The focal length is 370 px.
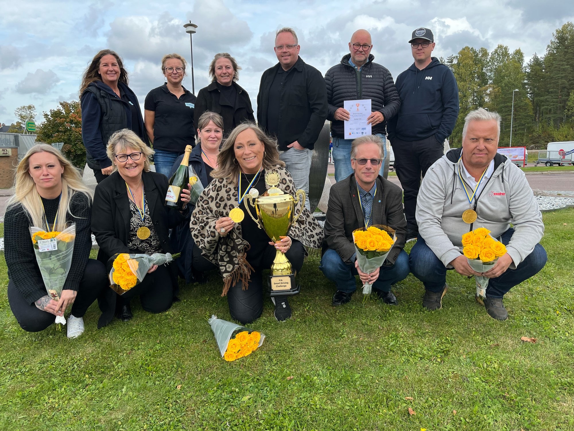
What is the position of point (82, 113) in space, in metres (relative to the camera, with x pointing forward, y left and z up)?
(4.27, 2.35, 1.16)

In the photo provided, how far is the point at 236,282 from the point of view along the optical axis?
3.39 metres

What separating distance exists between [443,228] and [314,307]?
53.9 inches

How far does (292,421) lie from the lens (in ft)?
6.80

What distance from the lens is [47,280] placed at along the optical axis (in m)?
2.97

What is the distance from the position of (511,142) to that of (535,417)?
5419cm

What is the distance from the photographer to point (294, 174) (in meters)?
4.55

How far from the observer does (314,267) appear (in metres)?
4.64

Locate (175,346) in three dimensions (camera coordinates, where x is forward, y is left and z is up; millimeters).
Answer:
(2926, 878, -1031)

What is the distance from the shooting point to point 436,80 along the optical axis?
463cm

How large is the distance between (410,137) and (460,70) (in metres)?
46.4

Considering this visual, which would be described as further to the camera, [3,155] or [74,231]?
[3,155]

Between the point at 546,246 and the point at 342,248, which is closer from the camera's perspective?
the point at 342,248

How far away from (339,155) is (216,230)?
2.38 m

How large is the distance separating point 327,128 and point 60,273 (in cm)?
432

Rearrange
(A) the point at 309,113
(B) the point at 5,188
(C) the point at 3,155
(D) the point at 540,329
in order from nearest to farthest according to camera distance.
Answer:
1. (D) the point at 540,329
2. (A) the point at 309,113
3. (B) the point at 5,188
4. (C) the point at 3,155

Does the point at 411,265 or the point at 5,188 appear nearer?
the point at 411,265

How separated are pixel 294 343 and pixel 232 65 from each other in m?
3.38

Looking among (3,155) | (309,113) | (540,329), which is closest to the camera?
(540,329)

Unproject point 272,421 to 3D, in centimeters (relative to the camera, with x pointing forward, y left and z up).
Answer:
(209, 8, -116)

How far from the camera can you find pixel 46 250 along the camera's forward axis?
9.54 ft

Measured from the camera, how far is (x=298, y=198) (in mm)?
3219

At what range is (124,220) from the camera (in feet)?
11.2
